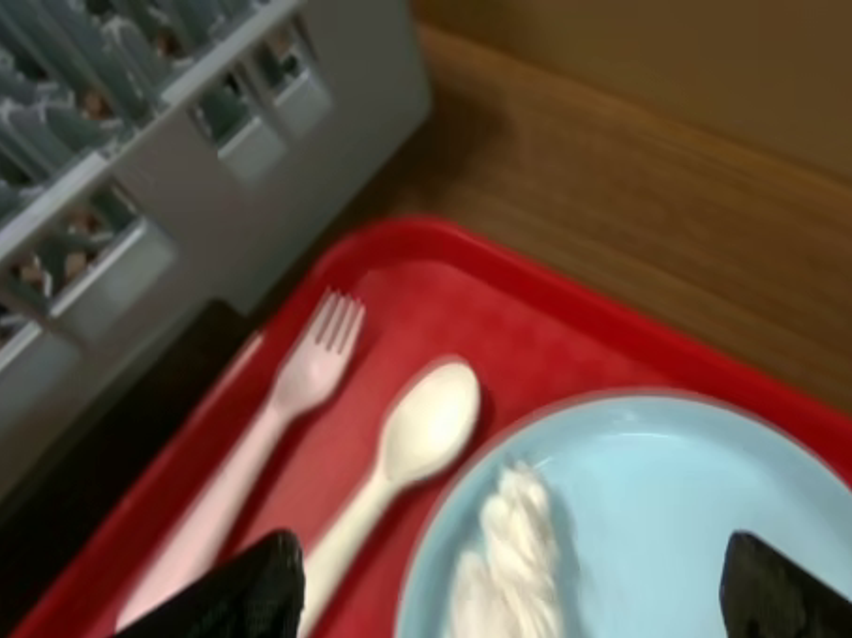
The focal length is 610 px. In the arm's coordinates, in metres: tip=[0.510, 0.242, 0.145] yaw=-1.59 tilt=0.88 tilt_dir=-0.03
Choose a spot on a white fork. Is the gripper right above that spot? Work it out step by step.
White fork: pixel (306, 378)
Spot straight below the gripper: (506, 596)
Error right in the picture ≈ -0.088 m
Error up in the picture ≈ 0.087 m
Picture right, in the arm's axes = (cos(yaw), sin(yaw)) = (cos(-1.59), sin(-1.59)) = (-0.019, -1.000)
Picture up, in the arm's axes = (-sin(yaw), cos(yaw)) = (1.000, -0.019)
Move = error right × picture right + error up × picture up = -0.088 × (-0.019, -1.000) + 0.087 × (1.000, -0.019) = (0.089, 0.086) m
Target = tip + move = (0.510, 0.242) + (0.089, 0.086) = (0.599, 0.328) m
Length of the move = √(0.089² + 0.086²) = 0.124 m
Lined up (within 0.02 m)? 0.124 ≥ 0.02, so no
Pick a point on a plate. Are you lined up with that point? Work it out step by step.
Plate: pixel (670, 471)
Spot straight below the gripper: (506, 596)
Error right in the picture ≈ 0.065 m
Error up in the picture ≈ 0.048 m
Picture right, in the arm's axes = (cos(yaw), sin(yaw)) = (cos(-1.59), sin(-1.59)) = (-0.019, -1.000)
Picture up, in the arm's axes = (-sin(yaw), cos(yaw)) = (1.000, -0.019)
Move = error right × picture right + error up × picture up = 0.065 × (-0.019, -1.000) + 0.048 × (1.000, -0.019) = (0.047, -0.066) m
Target = tip + move = (0.510, 0.242) + (0.047, -0.066) = (0.557, 0.176) m
Length of the move = √(0.047² + (-0.066)²) = 0.081 m
Lined up (within 0.02 m)? 0.081 ≥ 0.02, so no
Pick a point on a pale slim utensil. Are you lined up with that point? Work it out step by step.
Pale slim utensil: pixel (436, 410)
Spot straight below the gripper: (506, 596)
Error right in the picture ≈ -0.030 m
Error up in the picture ≈ 0.072 m
Picture right, in the arm's axes = (cos(yaw), sin(yaw)) = (cos(-1.59), sin(-1.59)) = (-0.019, -1.000)
Picture up, in the arm's axes = (-sin(yaw), cos(yaw)) = (1.000, -0.019)
Move = error right × picture right + error up × picture up = -0.030 × (-0.019, -1.000) + 0.072 × (1.000, -0.019) = (0.073, 0.029) m
Target = tip + move = (0.510, 0.242) + (0.073, 0.029) = (0.583, 0.271) m
Length of the move = √(0.073² + 0.029²) = 0.079 m
Lined up (within 0.02 m)? 0.079 ≥ 0.02, so no
